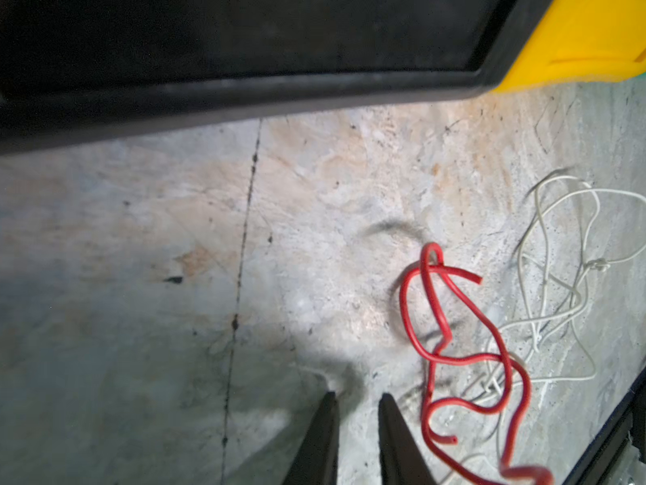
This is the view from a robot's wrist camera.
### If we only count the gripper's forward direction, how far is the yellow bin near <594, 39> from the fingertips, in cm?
Approx. 5.3 cm.

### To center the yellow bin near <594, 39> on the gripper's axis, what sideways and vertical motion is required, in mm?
84 mm to the right and 106 mm up.

